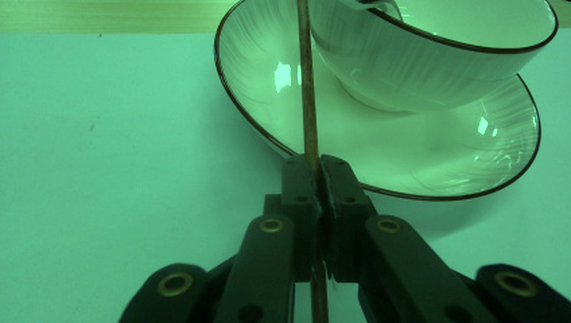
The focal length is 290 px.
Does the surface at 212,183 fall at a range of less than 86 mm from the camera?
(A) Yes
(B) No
B
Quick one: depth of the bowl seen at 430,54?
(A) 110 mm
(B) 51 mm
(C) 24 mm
A
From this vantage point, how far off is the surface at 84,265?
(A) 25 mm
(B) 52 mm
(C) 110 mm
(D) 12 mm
C
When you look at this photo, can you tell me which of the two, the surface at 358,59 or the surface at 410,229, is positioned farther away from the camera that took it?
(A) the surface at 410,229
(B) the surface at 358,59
B
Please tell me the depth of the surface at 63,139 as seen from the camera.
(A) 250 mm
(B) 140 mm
B
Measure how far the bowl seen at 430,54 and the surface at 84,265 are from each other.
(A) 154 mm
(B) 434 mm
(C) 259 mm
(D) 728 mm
A
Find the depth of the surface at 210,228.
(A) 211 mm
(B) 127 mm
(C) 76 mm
B
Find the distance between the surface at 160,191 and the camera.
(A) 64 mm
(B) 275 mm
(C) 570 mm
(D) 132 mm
D
